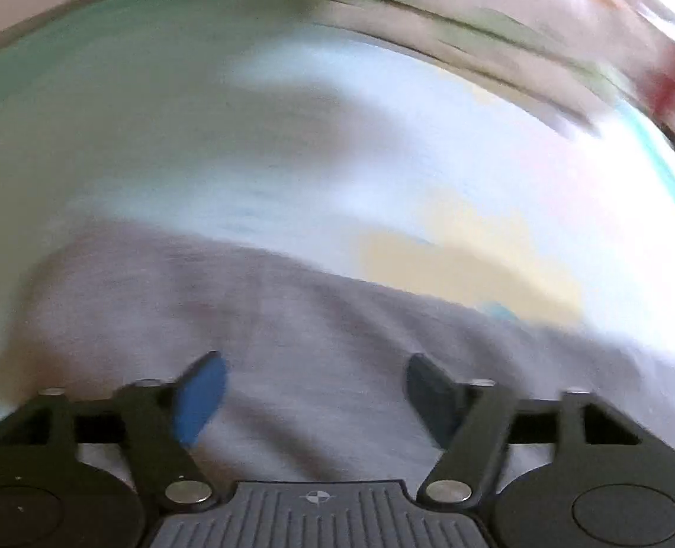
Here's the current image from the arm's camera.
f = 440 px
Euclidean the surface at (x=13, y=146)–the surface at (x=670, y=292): 76 centimeters
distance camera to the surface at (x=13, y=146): 32 centimeters
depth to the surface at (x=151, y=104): 41 centimeters
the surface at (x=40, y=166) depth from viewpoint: 32 centimeters
